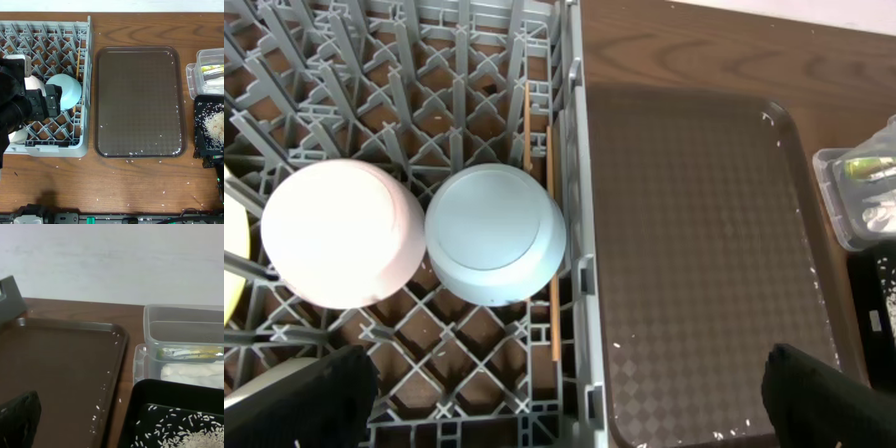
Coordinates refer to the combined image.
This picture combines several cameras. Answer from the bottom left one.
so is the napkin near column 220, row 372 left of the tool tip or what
no
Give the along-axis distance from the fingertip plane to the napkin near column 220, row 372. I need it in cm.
roughly 20.7 cm
